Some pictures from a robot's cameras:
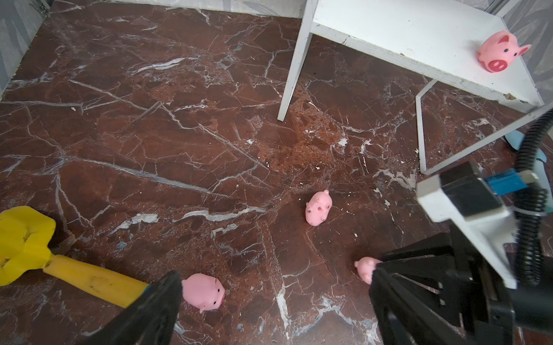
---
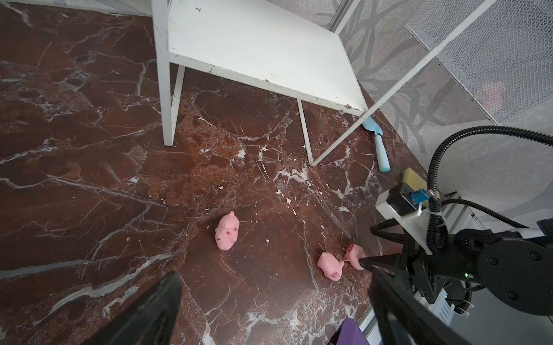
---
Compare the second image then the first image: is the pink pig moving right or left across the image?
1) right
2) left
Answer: 1
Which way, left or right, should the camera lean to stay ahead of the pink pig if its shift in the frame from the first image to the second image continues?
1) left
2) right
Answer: 1
